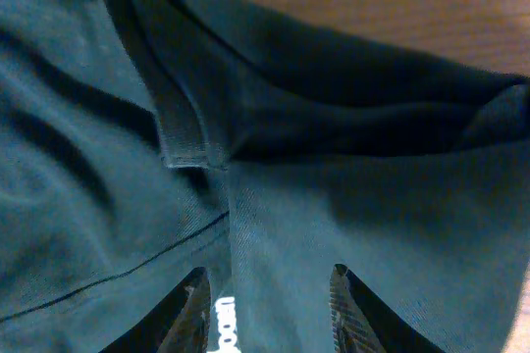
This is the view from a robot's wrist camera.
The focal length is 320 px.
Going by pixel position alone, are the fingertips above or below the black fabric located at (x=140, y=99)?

Below

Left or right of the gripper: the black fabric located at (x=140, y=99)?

Left

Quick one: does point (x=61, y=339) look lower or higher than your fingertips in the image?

Lower

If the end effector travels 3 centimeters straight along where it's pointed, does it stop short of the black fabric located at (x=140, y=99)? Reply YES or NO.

YES

